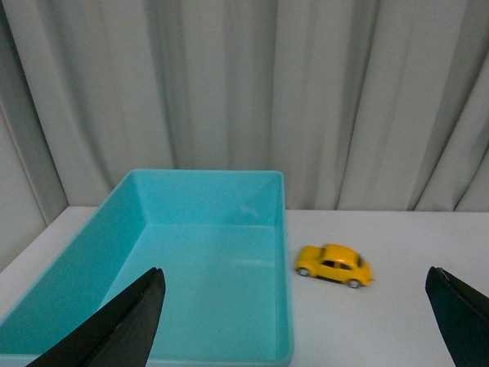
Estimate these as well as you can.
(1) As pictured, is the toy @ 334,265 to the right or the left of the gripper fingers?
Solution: right
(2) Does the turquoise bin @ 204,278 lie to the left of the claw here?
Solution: Yes
